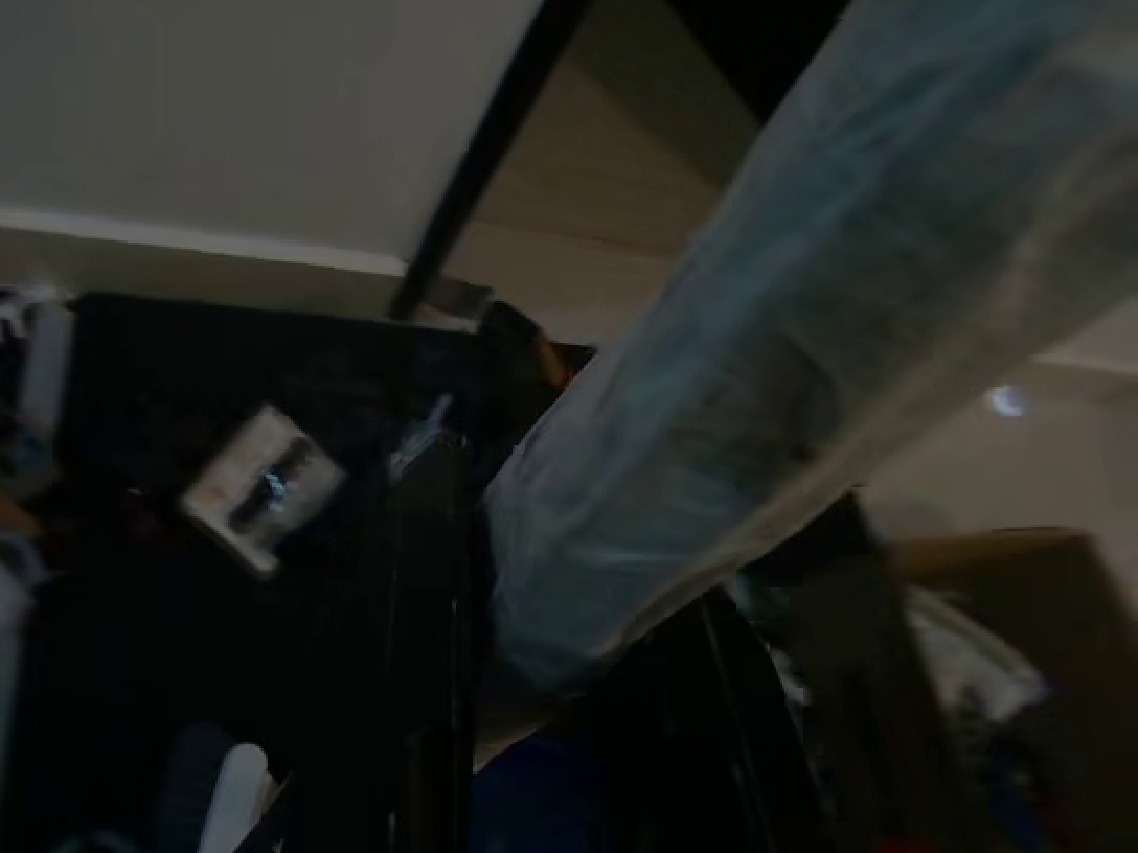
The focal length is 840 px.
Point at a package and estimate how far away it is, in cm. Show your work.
Position in the image: (270, 479)
Edge pixels: (222, 542), (310, 439)
Apparent size = sqrt((310 - 222)^2 + (542 - 439)^2) = 135 px
Real size ≈ 10.0 cm
Distance = focal length * real size / apparent size = 840 * 10.0 / 135 = 62.2 cm
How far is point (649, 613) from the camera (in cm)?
6.6
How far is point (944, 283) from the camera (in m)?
0.062
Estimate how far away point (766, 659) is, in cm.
7.2
